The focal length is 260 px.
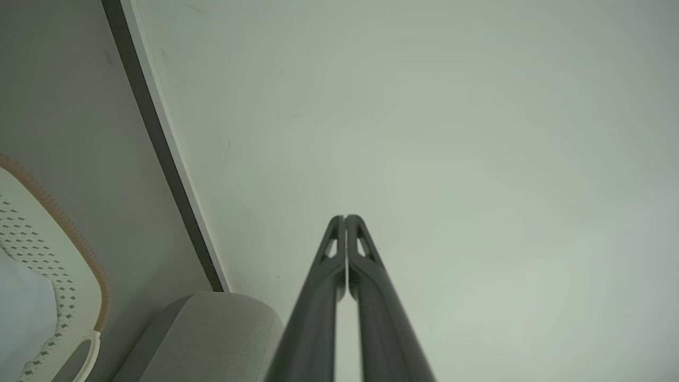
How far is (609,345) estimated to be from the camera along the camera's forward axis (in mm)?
1064

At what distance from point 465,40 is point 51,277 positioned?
0.815 metres

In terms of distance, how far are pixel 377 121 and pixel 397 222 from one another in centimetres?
30.4

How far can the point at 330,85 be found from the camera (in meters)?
0.564

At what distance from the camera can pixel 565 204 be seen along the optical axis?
0.699 m

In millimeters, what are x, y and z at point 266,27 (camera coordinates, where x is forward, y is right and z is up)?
(510, -144, 347)

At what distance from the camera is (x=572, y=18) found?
474mm

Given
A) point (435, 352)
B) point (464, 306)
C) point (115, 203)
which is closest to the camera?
point (115, 203)

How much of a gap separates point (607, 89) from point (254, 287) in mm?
1134

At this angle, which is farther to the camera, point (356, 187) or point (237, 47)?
point (356, 187)

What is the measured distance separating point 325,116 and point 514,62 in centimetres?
41.3

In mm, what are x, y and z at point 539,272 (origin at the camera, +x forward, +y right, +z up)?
(840, 668, -237)

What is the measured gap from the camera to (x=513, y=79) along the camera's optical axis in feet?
1.776

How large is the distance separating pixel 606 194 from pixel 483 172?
36.1 cm

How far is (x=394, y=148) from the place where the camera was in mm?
638

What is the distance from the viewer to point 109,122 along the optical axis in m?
0.529

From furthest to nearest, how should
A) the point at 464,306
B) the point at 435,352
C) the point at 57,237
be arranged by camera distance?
the point at 435,352 → the point at 464,306 → the point at 57,237

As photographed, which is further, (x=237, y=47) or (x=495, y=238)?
(x=495, y=238)

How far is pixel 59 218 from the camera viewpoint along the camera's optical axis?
30.9 centimetres

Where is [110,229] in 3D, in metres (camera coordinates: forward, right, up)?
(0.541, -0.492, -0.062)

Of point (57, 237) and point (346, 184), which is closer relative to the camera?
point (57, 237)

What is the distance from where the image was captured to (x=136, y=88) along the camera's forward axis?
1.895 feet

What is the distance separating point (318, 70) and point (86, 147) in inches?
18.99
